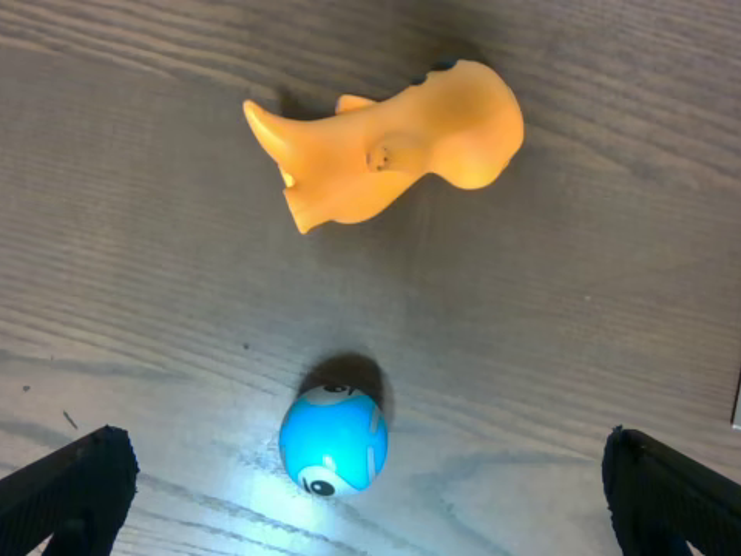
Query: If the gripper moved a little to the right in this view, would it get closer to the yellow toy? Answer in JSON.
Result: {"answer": "yes"}
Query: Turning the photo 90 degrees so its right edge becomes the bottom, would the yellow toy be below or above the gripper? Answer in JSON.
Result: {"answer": "below"}
